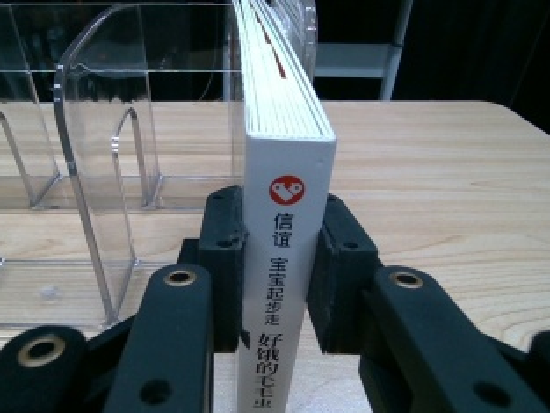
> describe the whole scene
Two dark gripper fingers are on either side of a white book with Chinese text and a red round logo on its spine. A clear acrylic rack with curved dividers stands to the left on a light wood-grain tabletop. The background past the table is mostly dark, with a pale metal-looking frame in it.
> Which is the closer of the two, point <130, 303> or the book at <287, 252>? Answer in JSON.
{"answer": "book at <287, 252>"}
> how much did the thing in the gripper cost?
Can't tell its price from the photo.
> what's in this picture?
A black gripper holding a white book upright by its spine, with a clear plastic rack behind it on a wood-grain table.
